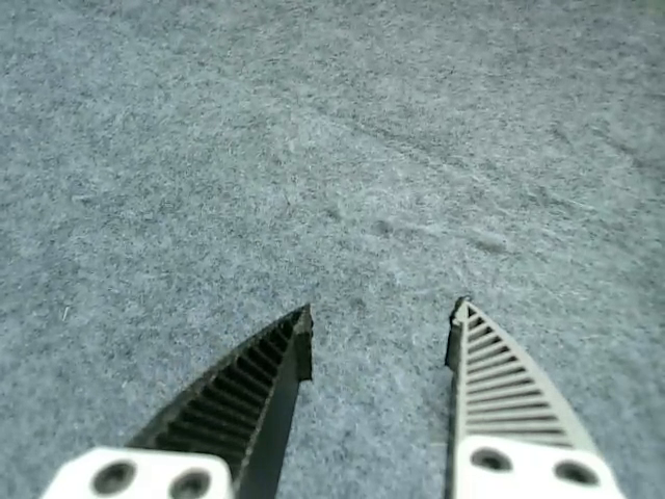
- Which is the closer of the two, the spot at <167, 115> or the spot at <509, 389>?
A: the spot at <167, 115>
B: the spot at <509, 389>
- B
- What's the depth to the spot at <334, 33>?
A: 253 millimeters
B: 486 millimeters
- A
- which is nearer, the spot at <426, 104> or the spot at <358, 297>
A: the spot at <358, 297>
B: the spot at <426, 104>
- A
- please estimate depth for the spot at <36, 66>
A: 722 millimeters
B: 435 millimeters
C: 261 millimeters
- C
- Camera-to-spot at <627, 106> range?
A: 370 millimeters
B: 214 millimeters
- B
